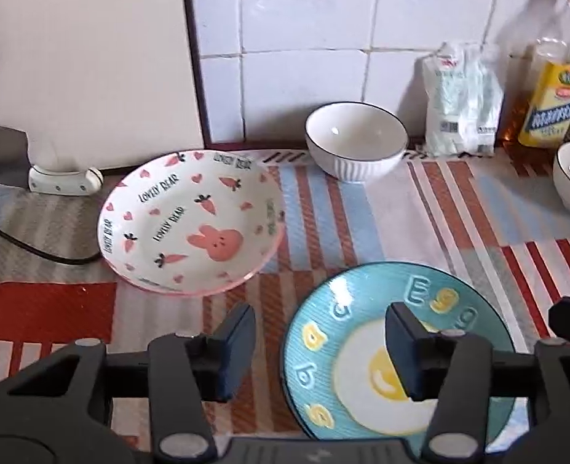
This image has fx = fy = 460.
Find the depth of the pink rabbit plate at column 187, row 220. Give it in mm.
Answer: 498
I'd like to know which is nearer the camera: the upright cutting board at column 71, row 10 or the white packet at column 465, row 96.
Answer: upright cutting board
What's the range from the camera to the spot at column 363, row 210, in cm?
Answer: 51.6
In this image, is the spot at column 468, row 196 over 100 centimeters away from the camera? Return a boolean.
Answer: False
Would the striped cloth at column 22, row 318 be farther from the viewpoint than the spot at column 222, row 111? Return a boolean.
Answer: False
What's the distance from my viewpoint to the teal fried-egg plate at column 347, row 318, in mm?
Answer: 405
